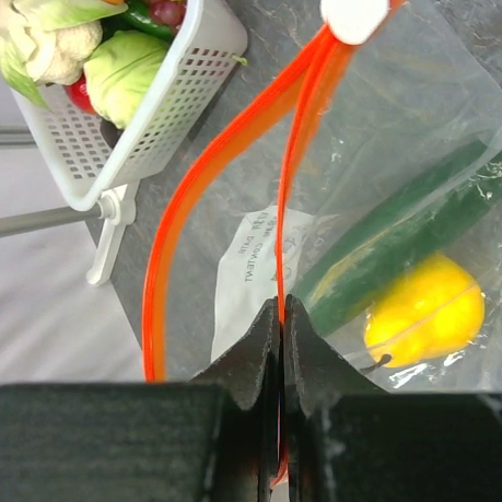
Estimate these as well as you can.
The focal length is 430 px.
Which has the larger distance to the camera, the white slider located at (353,11) or the dark green cucumber located at (415,225)?
Depth comparison of the white slider located at (353,11) and the dark green cucumber located at (415,225): the farther is the dark green cucumber.

What does the yellow fruit located at (427,312) measure across (mm)? A rough figure will do.
The span of the yellow fruit located at (427,312) from edge to edge is 76 millimeters.

Tell me the distance from the viewpoint to the yellow fruit located at (427,312). [mm] A rough figure will do.
The yellow fruit located at (427,312) lies at roughly 248 millimeters from the camera.

What's the straight distance from the white slider located at (353,11) over to the dark green cucumber located at (415,225) (mm)? A rough figure will do.
The Euclidean distance from the white slider located at (353,11) to the dark green cucumber located at (415,225) measures 150 millimeters.

